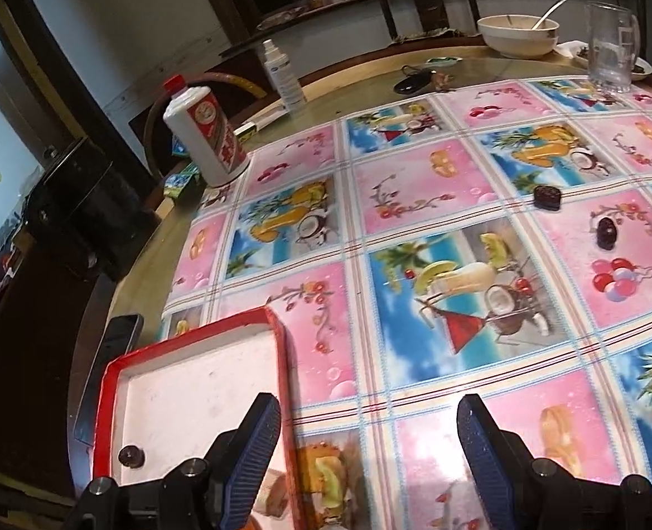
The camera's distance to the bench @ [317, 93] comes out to 65 cm.
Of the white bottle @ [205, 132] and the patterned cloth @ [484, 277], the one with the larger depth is the white bottle.
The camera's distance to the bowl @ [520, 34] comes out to 48 cm.
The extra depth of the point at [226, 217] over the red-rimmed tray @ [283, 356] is 20 cm.
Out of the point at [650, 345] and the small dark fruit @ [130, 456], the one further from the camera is the small dark fruit @ [130, 456].
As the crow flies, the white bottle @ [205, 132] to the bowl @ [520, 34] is 59 cm.
